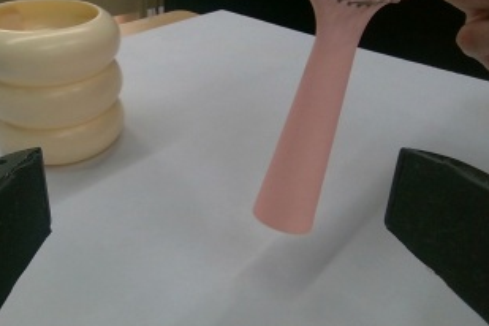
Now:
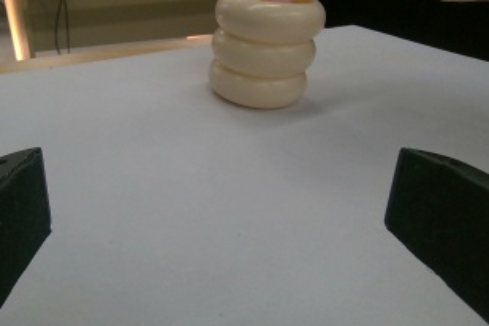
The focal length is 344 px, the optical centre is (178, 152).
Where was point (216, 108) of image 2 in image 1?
hidden
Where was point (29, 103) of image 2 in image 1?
out of view
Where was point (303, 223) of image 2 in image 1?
out of view
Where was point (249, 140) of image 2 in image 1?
hidden
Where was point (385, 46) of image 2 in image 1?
[250, 34]
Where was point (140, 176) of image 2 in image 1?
out of view
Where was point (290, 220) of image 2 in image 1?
out of view
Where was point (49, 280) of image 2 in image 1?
out of view
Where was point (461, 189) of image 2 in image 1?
on the gripper
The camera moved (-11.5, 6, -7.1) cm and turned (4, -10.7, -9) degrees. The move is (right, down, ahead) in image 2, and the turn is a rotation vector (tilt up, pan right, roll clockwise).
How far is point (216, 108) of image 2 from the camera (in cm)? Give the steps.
In image 1: hidden, so can't triangulate
Estimated depth: about 33.5 cm
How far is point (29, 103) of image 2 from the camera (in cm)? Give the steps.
In image 1: out of view, so can't triangulate
Estimated depth: about 32.3 cm
